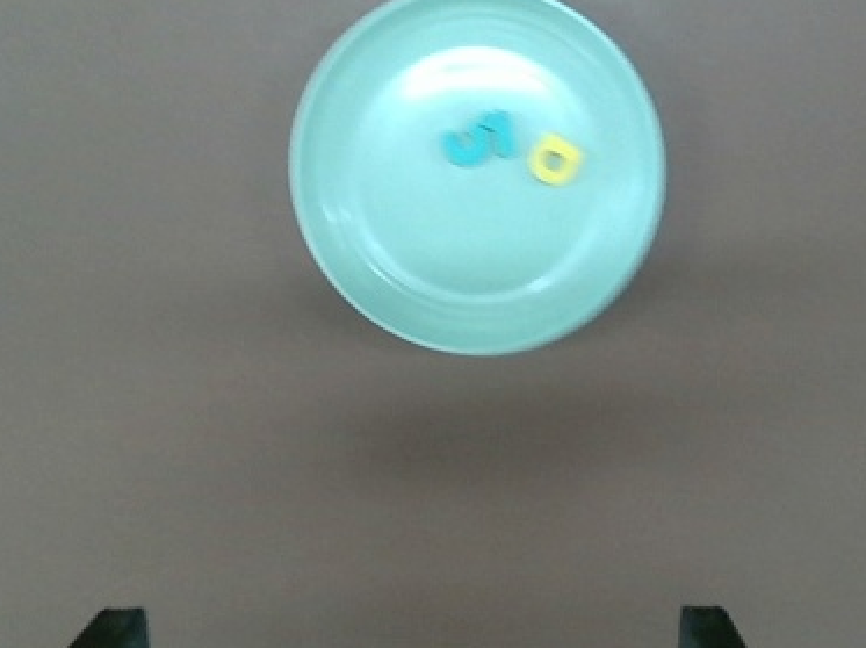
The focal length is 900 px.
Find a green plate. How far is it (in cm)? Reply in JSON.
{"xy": [479, 138], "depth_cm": 49.4}
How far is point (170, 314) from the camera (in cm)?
52.8
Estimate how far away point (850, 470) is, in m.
0.531
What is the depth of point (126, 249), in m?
0.521
